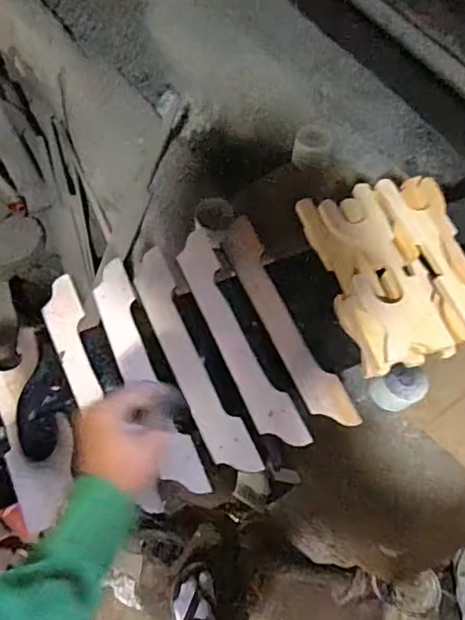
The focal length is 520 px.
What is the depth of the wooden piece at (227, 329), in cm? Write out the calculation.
Opposite edges: (188, 235), (296, 447)
Physical size ~ 28.8 cm
Size in pixels = sqrt((296 - 188)**2 + (447 - 235)**2) = 238 px
Distance = focal length * physical size / size in pixels = 520 * 28.8 / 238 = 62.9 cm
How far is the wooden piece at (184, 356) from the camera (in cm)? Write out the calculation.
Opposite edges: (141, 258), (242, 471)
Physical size ~ 27.8 cm
Size in pixels = sqrt((242 - 141)**2 + (471 - 258)**2) = 236 px
Distance = focal length * physical size / size in pixels = 520 * 27.8 / 236 = 61.3 cm
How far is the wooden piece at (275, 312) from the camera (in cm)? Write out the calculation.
Opposite edges: (232, 222), (345, 425)
Physical size ~ 28.5 cm
Size in pixels = sqrt((345 - 232)**2 + (425 - 222)**2) = 232 px
Distance = focal length * physical size / size in pixels = 520 * 28.5 / 232 = 63.9 cm
